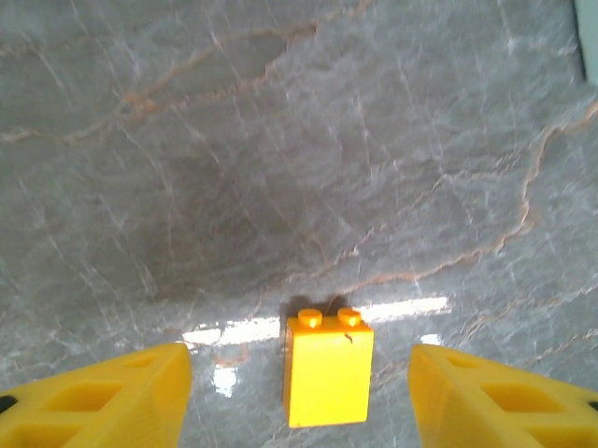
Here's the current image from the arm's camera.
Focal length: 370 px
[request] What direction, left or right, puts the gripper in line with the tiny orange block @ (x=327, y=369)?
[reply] Right
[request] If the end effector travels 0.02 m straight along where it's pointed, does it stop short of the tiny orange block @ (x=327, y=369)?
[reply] Yes
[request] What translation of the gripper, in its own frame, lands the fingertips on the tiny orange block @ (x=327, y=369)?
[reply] 0.011 m right; 0.038 m down; 0.032 m forward
